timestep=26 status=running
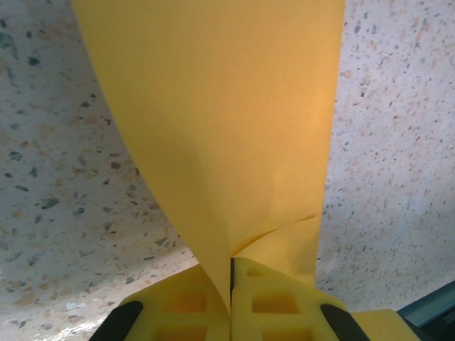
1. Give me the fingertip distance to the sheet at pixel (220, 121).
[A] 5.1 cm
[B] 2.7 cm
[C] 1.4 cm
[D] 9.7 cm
A
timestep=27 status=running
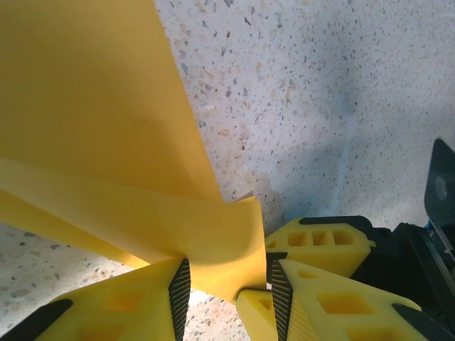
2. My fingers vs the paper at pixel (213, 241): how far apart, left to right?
0.7 cm left
